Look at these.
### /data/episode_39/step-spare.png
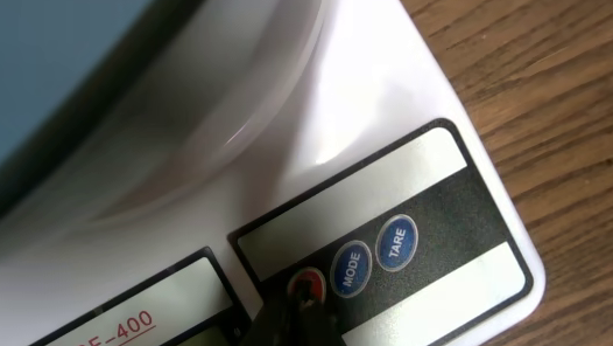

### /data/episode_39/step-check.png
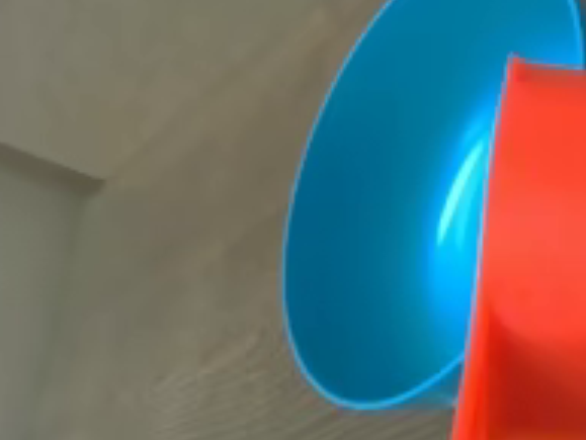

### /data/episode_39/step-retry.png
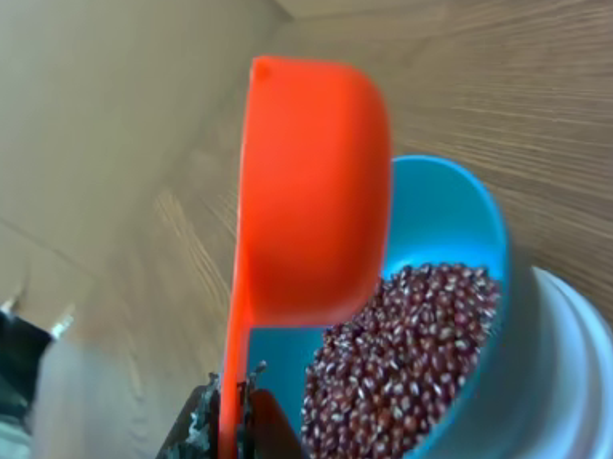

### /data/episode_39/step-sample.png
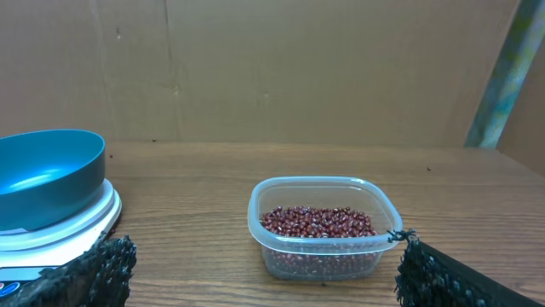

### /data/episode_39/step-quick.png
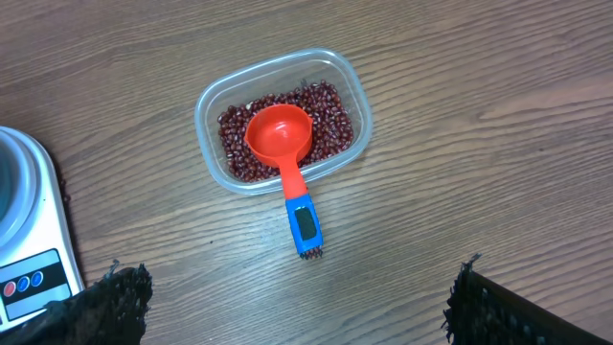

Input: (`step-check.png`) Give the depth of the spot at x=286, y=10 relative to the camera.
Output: 73.6 centimetres
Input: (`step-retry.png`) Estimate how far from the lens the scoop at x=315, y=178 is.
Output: 9.6 centimetres
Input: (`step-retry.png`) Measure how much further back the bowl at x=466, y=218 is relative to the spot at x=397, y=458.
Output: 3.5 centimetres
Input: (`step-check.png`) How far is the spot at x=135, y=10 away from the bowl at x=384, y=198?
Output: 41.1 centimetres
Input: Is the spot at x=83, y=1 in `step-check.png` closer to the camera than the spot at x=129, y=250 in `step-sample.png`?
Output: nope
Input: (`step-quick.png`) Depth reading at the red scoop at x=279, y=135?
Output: 32.1 centimetres
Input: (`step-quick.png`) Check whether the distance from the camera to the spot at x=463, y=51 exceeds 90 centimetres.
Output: nope
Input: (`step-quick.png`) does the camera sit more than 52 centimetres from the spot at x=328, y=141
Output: nope
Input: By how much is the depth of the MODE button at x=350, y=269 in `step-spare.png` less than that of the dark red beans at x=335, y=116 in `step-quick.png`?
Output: 22.7 centimetres
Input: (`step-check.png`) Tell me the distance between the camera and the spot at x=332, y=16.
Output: 70.2 centimetres
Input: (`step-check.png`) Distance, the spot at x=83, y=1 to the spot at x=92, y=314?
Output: 32.1 centimetres
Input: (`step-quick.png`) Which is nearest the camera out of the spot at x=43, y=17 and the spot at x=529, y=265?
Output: the spot at x=529, y=265
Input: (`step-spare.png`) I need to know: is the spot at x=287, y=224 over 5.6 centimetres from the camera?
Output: yep
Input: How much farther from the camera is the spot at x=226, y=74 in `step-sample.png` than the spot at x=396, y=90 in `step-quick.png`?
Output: 19.9 centimetres
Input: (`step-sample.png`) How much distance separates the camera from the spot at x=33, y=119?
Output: 60.3 centimetres
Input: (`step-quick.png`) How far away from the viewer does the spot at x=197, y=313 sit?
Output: 32.8 centimetres
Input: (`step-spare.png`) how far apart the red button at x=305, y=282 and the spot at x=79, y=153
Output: 6.7 centimetres
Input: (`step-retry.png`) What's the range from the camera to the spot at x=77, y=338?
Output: 87.6 centimetres
